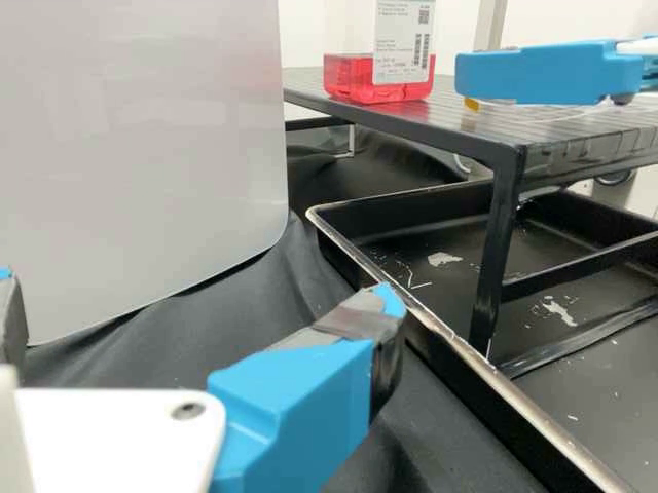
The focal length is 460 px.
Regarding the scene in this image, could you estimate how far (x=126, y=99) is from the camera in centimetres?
27.9

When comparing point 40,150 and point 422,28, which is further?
point 422,28

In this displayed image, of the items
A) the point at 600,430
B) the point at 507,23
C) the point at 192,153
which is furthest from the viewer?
the point at 507,23

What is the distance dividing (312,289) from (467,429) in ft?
0.469

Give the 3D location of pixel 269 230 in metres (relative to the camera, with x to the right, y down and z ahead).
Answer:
(-0.049, -0.015, 0.400)

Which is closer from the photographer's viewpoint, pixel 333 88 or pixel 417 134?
pixel 417 134

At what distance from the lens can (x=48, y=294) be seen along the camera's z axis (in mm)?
278

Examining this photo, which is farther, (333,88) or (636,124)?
(333,88)

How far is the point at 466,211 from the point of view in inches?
19.26

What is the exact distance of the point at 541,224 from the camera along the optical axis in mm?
485

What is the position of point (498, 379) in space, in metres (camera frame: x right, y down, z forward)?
(0.085, 0.065, 0.230)

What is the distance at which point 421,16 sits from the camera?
32.7cm

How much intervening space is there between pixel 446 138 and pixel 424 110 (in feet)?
0.220

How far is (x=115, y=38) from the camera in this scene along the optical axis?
26.6 cm

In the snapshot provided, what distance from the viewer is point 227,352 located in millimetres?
296

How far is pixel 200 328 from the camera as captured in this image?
316 millimetres

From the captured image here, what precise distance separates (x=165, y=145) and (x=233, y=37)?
0.091 metres

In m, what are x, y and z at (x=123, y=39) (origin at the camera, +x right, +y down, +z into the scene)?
(-0.117, -0.120, 0.269)

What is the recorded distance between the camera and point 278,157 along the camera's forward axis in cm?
38.6

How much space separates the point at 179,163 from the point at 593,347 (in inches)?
12.00

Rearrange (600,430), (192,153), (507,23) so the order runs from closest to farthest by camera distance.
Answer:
(600,430), (192,153), (507,23)

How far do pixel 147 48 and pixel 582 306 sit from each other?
34.9 cm

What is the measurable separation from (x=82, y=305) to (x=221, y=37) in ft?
0.654
